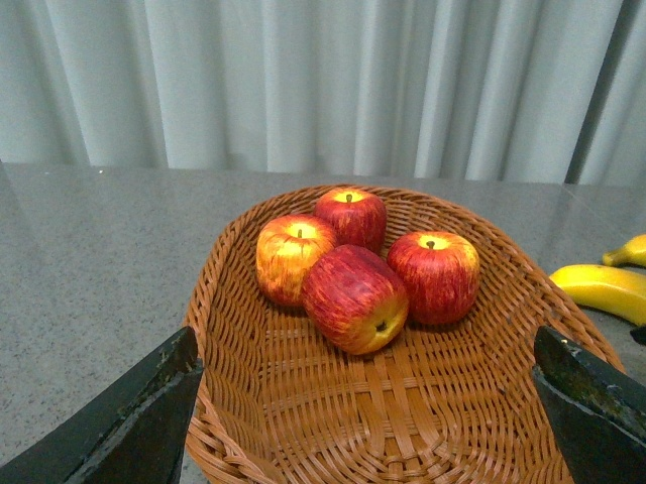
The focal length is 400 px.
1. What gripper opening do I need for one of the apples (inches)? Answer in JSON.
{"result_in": 2.9}
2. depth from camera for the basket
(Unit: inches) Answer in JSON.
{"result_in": 9.4}
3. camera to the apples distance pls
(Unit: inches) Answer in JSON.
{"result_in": 10.0}
